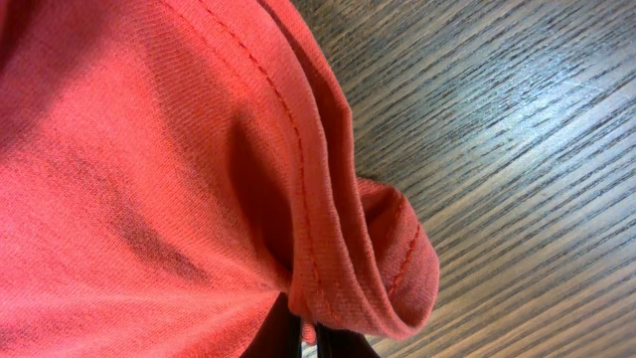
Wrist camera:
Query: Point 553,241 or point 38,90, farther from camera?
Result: Point 553,241
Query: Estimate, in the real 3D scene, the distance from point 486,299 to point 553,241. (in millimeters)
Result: 28 mm
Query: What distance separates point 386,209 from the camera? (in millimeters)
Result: 89 mm
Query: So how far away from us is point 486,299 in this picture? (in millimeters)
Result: 106 mm
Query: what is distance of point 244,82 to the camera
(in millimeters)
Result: 77 mm
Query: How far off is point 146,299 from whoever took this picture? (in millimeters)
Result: 99 mm
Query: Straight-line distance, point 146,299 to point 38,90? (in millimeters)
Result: 64 mm
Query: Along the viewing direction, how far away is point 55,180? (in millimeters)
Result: 81 mm
